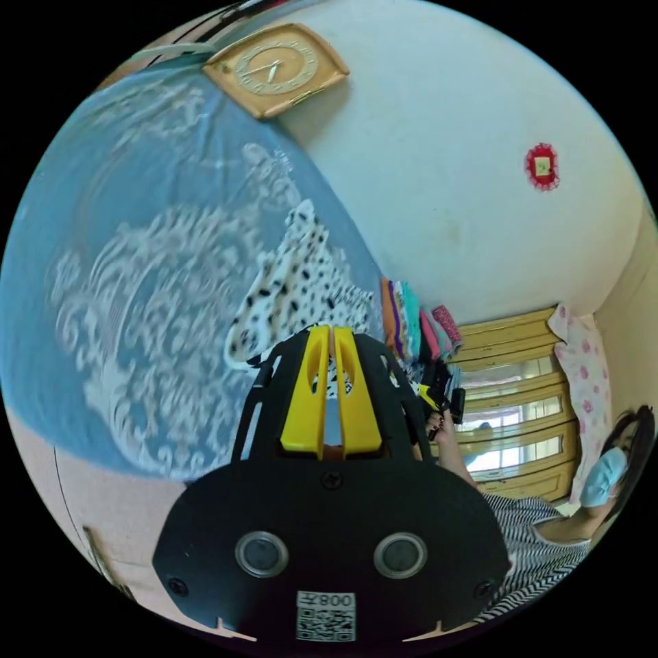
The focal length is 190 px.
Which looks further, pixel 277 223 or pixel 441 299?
pixel 441 299

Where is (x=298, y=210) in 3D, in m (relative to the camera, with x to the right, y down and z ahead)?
(-0.106, -0.392, 0.528)

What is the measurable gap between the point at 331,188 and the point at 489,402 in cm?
219.4

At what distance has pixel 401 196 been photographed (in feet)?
2.609

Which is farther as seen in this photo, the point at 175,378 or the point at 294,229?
the point at 294,229

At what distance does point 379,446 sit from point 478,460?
221.6 centimetres

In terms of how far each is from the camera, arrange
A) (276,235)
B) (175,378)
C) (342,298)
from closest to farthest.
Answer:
(175,378) < (276,235) < (342,298)

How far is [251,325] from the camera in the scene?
361 mm

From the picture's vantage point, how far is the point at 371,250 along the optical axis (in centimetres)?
115.3

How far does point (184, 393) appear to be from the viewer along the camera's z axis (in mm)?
226

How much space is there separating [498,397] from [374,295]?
1672 millimetres

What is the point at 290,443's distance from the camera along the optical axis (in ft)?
0.199

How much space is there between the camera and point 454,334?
1.385m

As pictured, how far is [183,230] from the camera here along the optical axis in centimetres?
24.3

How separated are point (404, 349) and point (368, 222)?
0.769 metres

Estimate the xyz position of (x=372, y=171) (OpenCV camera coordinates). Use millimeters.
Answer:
(190, -767, 693)

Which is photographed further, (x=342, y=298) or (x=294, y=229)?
(x=342, y=298)

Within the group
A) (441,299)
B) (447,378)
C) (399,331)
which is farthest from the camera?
(441,299)

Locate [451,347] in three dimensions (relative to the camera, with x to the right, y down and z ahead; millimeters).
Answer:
(959, 95, 1370)

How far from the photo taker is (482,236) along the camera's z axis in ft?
2.953

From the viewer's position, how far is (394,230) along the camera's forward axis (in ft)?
3.276

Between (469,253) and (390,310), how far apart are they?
0.721 meters

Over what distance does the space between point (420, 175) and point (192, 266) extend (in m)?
1.008
